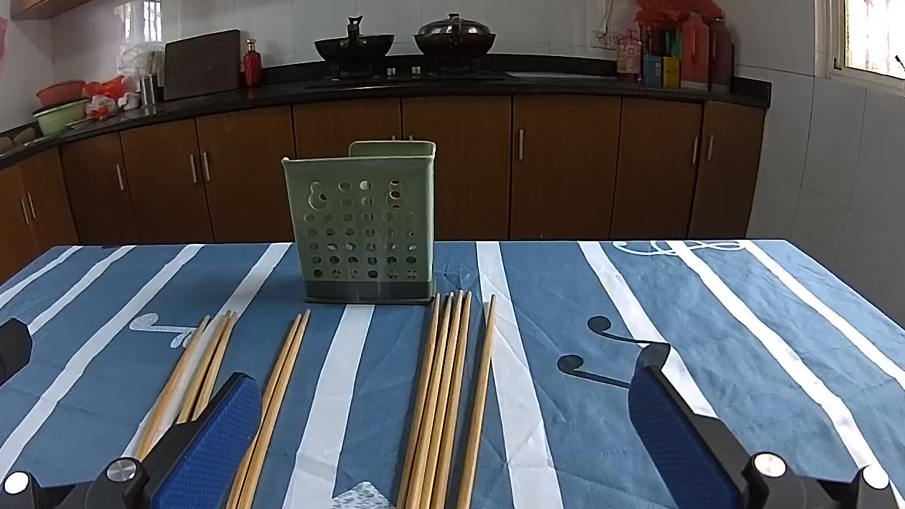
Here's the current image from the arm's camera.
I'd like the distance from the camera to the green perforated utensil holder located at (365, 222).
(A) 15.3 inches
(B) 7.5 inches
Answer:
(A)
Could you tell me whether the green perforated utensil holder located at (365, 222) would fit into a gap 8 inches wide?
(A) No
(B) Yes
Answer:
(B)
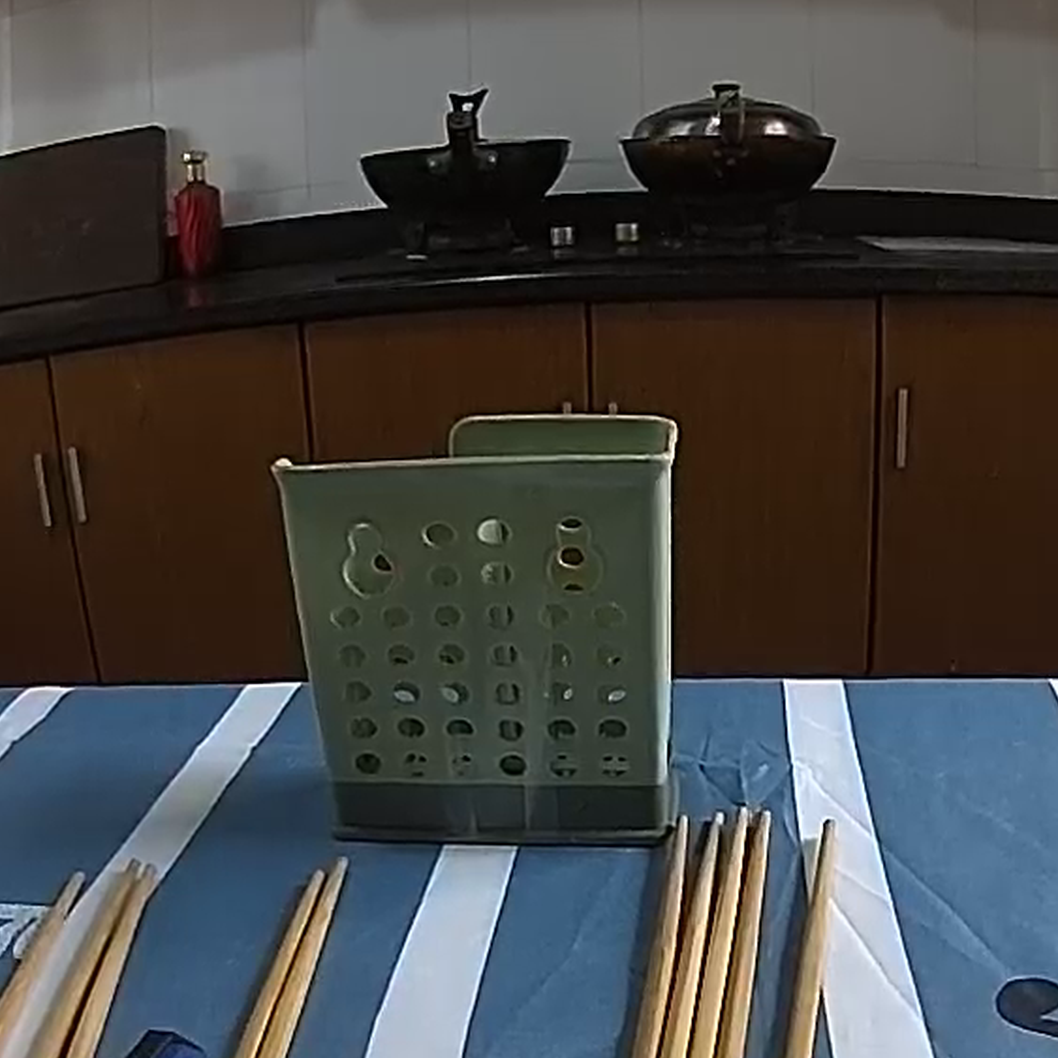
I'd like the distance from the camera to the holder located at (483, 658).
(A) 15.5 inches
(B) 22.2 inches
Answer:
(A)
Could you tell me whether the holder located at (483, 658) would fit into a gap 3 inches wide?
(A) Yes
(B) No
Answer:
(B)
